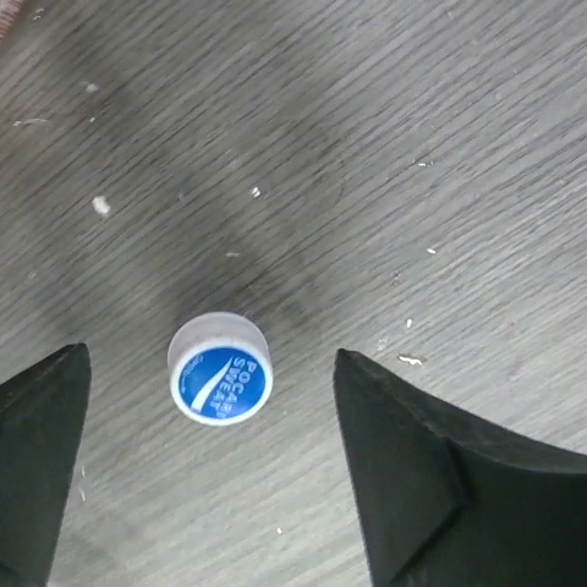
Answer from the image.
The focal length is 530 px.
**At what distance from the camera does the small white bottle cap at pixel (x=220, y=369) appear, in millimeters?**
145 millimeters

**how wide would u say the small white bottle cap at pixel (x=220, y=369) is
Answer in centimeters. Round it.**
3 centimeters

